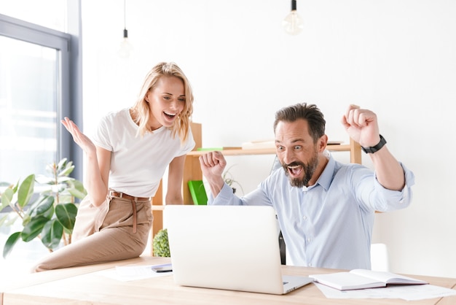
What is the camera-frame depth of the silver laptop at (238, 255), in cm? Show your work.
Edge pixels: (174, 280), (312, 280)
Physical size across the view ≈ 36.9 cm
Size in the image = 312 - 174 = 138 px
Focal length ≈ 540 px
Depth = focal length * physical size / size in the image = 540 * 36.9 / 138 = 144.4 cm
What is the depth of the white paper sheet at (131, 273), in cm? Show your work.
Edge pixels: (99, 274), (172, 269)
Physical size across the view ≈ 24.3 cm
Size in the image = sqrt((172 - 99)^2 + (274 - 269)^2) = 73 px
Depth = focal length * physical size / size in the image = 540 * 24.3 / 73 = 179.8 cm
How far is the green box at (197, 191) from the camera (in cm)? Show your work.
Edge pixels: (194, 180), (201, 205)
Physical size across the view ≈ 17.0 cm
Size in the image = sqrt((201 - 194)^2 + (205 - 180)^2) = 26 px
Depth = focal length * physical size / size in the image = 540 * 17.0 / 26 = 353.1 cm
